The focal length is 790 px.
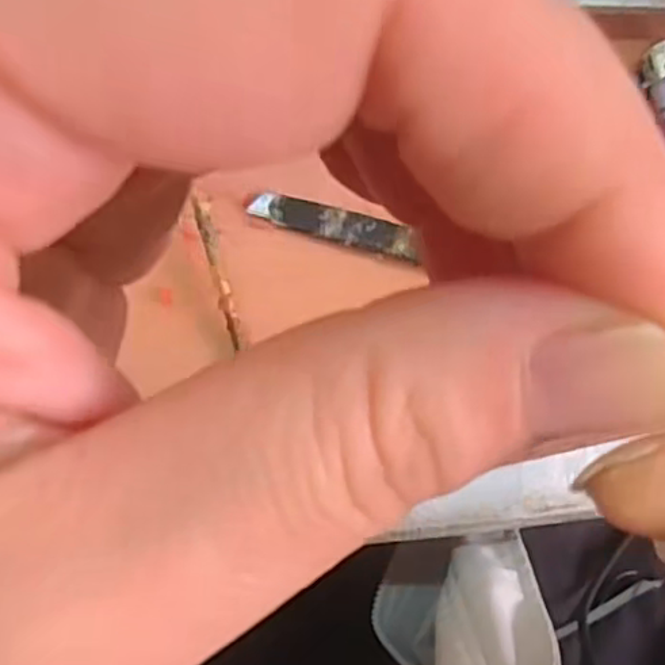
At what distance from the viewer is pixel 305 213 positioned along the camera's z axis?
0.295 meters

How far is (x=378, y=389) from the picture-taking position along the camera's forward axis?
63mm

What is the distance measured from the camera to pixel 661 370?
0.202 feet

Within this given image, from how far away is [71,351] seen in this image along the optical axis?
0.067 metres

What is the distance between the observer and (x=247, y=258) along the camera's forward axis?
11.75 inches

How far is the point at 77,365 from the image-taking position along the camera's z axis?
6.7 centimetres

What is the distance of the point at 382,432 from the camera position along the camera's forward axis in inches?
2.49

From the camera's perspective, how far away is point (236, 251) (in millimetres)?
297

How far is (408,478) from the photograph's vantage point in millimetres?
66
